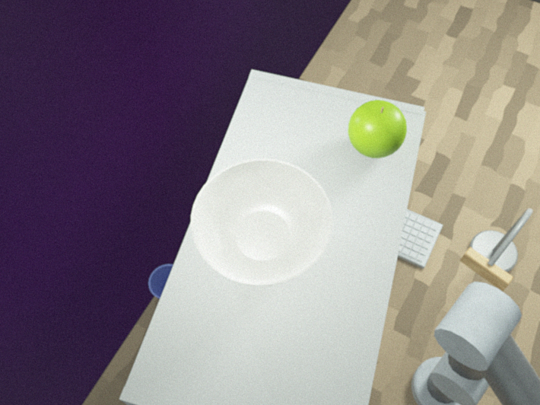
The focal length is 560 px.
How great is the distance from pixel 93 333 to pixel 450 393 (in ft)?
5.11

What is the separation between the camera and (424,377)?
119.3cm

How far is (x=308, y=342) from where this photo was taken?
26.01 inches

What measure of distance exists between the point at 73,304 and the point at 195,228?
1762mm

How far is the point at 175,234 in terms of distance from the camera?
7.862 ft

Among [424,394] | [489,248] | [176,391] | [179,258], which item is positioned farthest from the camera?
[489,248]

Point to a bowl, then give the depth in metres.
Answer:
(262,221), 0.734 metres

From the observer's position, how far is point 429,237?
1.37 m

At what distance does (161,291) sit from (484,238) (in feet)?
2.62

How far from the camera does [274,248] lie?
2.347 feet

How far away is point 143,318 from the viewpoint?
129.9 centimetres

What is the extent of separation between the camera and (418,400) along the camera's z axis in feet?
3.86

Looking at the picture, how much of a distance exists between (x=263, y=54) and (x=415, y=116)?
2.18m

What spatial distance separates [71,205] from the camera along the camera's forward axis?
2.47 metres

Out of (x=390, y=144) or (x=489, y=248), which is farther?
(x=489, y=248)

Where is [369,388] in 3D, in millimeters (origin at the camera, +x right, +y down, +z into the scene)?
(113, 212, 634)

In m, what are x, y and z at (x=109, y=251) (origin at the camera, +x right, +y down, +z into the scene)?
(-0.679, 0.208, 2.362)

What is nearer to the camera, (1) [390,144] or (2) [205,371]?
(2) [205,371]
